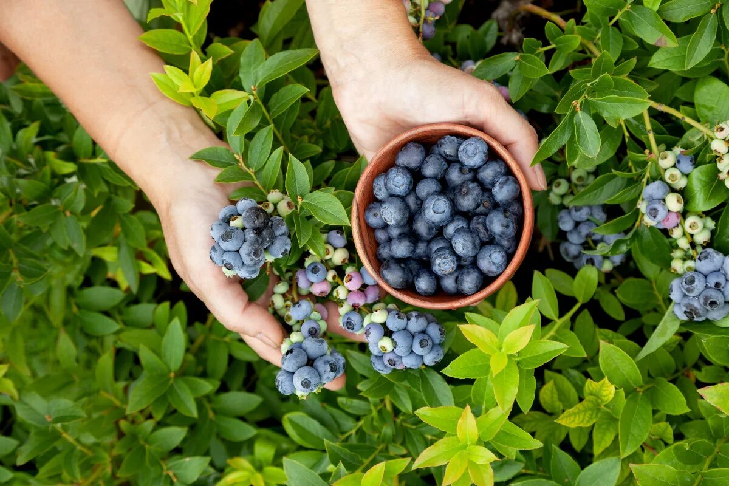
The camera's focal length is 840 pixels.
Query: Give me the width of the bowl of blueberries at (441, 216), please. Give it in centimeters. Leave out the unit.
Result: 11.1
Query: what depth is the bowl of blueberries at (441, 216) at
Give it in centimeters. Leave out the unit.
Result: 50.6
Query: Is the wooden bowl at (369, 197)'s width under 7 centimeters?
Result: No.
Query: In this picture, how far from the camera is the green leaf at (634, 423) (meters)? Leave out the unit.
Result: 0.487
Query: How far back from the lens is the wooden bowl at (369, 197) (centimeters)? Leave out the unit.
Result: 53.3
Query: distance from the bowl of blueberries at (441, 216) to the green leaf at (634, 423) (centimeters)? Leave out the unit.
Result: 16.5
